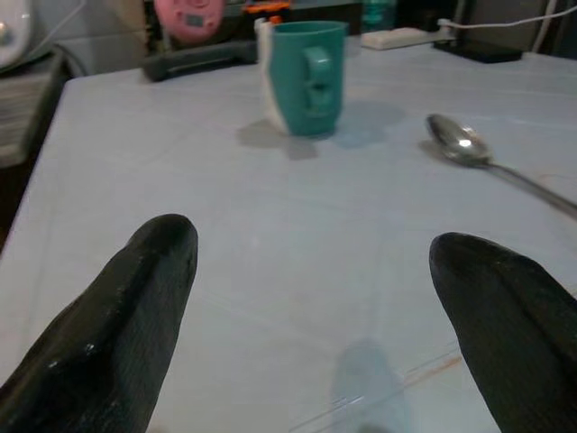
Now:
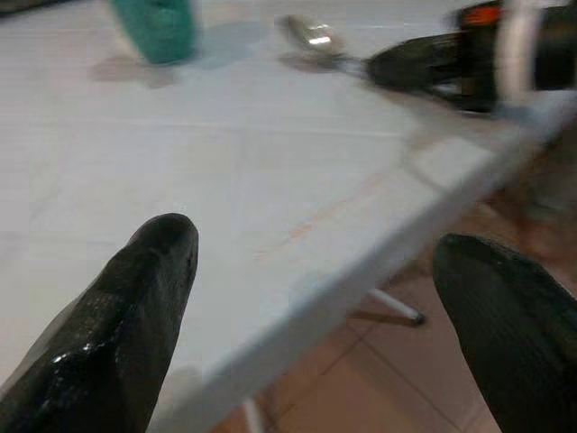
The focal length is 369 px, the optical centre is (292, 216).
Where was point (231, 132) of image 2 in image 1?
[371, 220]
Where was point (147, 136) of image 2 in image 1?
[287, 209]
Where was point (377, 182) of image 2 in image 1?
hidden
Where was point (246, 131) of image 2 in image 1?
[387, 222]
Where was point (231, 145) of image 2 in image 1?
[371, 236]
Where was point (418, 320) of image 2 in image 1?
out of view
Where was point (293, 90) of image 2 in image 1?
[436, 186]
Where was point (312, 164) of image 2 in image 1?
hidden
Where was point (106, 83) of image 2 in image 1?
[251, 147]
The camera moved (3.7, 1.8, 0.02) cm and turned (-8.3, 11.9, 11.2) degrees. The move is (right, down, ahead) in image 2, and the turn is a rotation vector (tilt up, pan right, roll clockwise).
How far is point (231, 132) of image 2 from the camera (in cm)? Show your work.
Match in image 1: (371, 220)
Lens distortion: small
Corrected for the turn = (371, 220) rotated by (8.3, -11.9, -11.2) degrees = (288, 159)
Disparity in x = 288 − 231 = 57 px
Pixels from centre = 288 − 292 = -4 px
Depth = (focal length × move right − pixels from centre × move ahead) ÷ disparity = (369 × 3.7 − (-4) × 0.02) ÷ 57 = (1365.3 − (-0.08)) ÷ 57 = 1365.38 ÷ 57 = 24.0 cm
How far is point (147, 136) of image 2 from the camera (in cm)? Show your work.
Match in image 1: (287, 209)
Lens distortion: small
Corrected for the turn = (287, 209) rotated by (8.3, -11.9, -11.2) degrees = (202, 163)
Disparity in x = 202 − 147 = 55 px
Pixels from centre = 202 − 292 = -90 px
Depth = (focal length × move right − pixels from centre × move ahead) ÷ disparity = (369 × 3.7 − (-90) × 0.02) ÷ 55 = (1365.3 − (-1.8)) ÷ 55 = 1367.1 ÷ 55 = 24.9 cm
